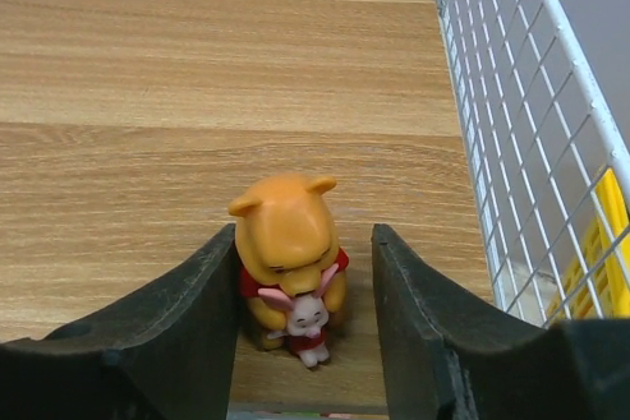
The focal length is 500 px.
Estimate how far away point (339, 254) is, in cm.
12.4
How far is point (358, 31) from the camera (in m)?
0.226
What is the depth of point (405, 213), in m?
0.164
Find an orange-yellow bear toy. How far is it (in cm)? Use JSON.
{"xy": [286, 236], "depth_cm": 10.9}
